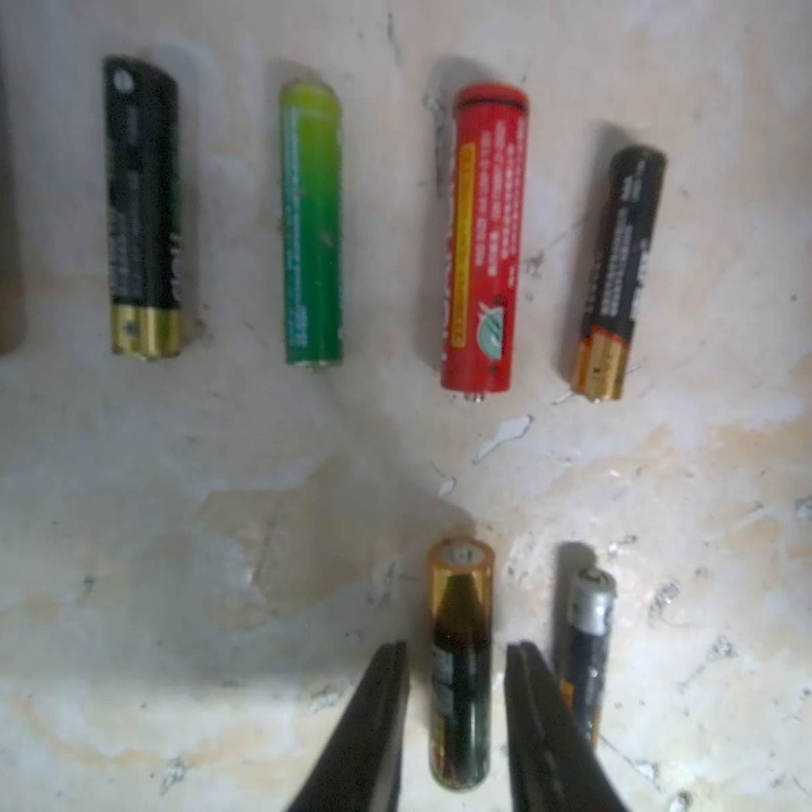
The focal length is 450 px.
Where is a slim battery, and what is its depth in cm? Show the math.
Pixel: (459, 556)
Endpoints: (432, 664), (490, 664)
Size in pixels = 490 - 432 = 58 px
Actual size ≈ 1.2 cm
Depth = focal length × actual size / size in pixels = 450 × 1.2 / 58 = 9.3 cm
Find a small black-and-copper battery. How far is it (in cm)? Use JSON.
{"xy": [640, 162], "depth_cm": 8.0}
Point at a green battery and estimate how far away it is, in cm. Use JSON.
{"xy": [310, 105], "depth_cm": 7.3}
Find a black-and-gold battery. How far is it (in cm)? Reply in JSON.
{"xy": [143, 187], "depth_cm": 7.3}
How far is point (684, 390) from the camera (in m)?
0.100
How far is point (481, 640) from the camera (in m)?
0.091
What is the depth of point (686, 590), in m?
0.109
